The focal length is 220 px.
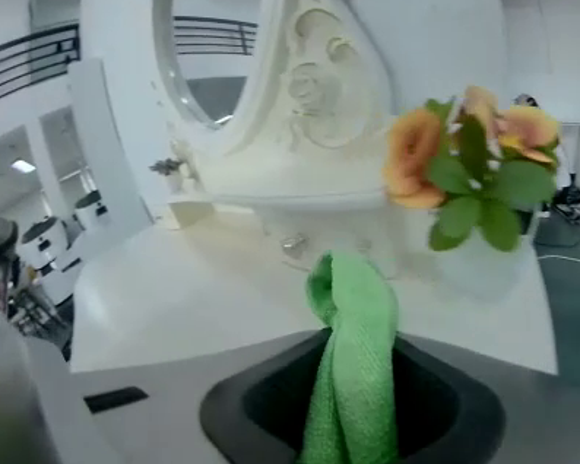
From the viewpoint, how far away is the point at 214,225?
1.681 feet

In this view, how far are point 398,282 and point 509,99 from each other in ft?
0.749

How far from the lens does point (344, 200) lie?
14.8cm

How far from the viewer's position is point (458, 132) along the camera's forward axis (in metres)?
0.084

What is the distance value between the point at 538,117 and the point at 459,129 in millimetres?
50

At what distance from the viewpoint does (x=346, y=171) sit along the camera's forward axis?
0.271m

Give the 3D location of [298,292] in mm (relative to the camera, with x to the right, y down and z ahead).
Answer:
(7, 59, 215)

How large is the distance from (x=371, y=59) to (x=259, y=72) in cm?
16.6

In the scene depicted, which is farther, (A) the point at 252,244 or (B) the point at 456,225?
(A) the point at 252,244

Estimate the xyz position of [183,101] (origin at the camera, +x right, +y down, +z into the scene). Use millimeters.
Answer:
(-291, -324, 524)

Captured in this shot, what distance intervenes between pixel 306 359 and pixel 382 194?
10.4cm

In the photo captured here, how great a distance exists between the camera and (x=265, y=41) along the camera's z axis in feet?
0.820

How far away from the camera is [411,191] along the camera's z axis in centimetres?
10.4

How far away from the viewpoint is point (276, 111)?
0.313 metres

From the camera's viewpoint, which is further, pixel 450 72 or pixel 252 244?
pixel 252 244

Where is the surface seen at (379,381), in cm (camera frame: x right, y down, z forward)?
(3.1, 5.9, 7.2)

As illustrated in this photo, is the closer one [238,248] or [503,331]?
[503,331]

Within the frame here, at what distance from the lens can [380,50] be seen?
197 millimetres

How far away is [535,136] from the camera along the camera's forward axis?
0.061m

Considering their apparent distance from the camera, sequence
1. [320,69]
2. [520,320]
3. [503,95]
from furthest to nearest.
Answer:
[320,69] > [503,95] > [520,320]

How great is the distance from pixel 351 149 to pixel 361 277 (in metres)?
0.203

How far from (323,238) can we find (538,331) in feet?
0.600

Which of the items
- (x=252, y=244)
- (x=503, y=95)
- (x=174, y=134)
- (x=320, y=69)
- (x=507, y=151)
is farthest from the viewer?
(x=174, y=134)
